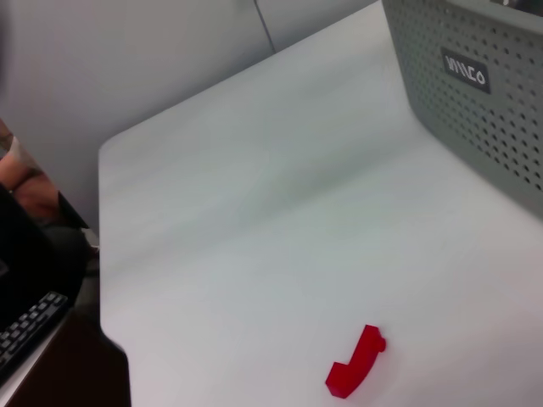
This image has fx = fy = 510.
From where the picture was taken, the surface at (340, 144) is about 52.3 cm away.
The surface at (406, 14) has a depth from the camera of 38.8 cm.
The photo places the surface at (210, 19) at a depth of 72.4 cm.
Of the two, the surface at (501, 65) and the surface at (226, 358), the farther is the surface at (226, 358).
